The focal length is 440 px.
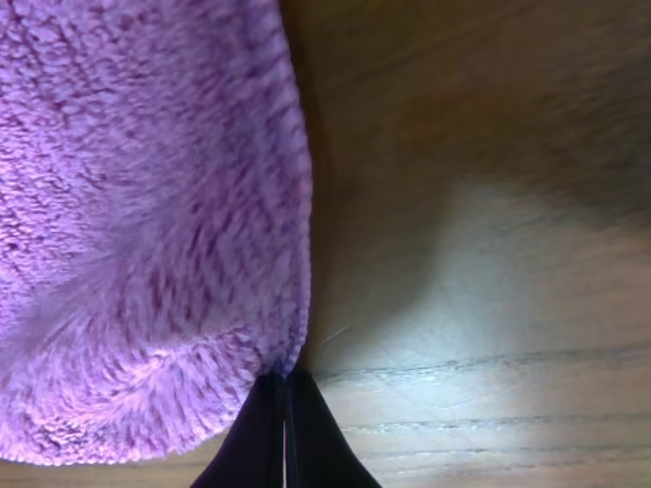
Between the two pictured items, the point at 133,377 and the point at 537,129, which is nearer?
the point at 537,129

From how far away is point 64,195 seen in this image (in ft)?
0.247

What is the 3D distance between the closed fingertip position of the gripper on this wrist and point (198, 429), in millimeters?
23

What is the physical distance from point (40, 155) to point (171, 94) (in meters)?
0.028

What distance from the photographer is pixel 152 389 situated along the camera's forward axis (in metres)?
0.098

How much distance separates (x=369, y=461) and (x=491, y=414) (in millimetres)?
34

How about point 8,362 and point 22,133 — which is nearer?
point 22,133

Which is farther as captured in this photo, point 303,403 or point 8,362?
point 8,362

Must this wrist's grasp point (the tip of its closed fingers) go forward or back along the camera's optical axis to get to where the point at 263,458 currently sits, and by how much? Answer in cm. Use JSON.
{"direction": "back", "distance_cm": 3.5}

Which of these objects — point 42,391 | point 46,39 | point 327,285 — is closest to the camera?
point 46,39

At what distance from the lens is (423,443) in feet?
0.340

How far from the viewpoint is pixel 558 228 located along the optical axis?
2.72 inches

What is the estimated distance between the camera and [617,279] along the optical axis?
0.073 metres

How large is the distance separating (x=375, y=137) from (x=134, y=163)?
0.130 feet

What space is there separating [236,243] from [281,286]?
0.011m

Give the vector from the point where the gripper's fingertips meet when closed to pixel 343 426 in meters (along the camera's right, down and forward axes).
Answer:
(0.015, 0.008, 0.010)

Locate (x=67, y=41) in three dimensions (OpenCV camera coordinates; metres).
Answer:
(-0.038, -0.030, 0.060)

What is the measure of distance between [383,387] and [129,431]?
6.6cm

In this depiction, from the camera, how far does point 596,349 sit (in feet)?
0.267

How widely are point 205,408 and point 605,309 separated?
0.264 feet

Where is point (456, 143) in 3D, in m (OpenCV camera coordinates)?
(0.018, -0.014, 0.064)

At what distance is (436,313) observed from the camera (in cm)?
8.1

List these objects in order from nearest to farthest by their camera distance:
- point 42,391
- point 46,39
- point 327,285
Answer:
point 46,39 < point 327,285 < point 42,391

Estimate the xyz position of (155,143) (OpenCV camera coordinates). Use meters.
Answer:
(-0.027, -0.016, 0.068)

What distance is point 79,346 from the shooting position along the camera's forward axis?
0.093m

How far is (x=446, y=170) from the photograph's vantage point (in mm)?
66

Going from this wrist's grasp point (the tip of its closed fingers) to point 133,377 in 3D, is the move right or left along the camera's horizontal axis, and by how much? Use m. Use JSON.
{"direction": "left", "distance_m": 0.033}
